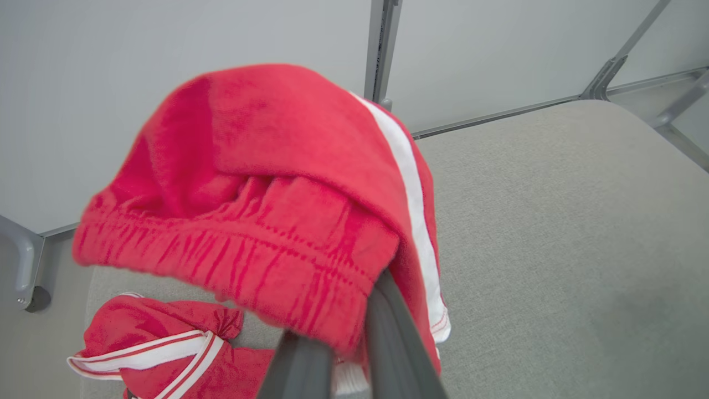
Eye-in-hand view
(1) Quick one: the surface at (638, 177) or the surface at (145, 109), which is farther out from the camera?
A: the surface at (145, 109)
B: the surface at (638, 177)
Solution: A
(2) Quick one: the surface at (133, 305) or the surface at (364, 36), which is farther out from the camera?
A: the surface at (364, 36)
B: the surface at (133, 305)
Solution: A
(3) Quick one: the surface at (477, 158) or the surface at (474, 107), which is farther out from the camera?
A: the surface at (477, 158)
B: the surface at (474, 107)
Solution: B
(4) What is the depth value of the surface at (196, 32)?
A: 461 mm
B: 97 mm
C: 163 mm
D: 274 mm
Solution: A
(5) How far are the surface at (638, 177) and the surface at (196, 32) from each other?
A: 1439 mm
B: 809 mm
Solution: B
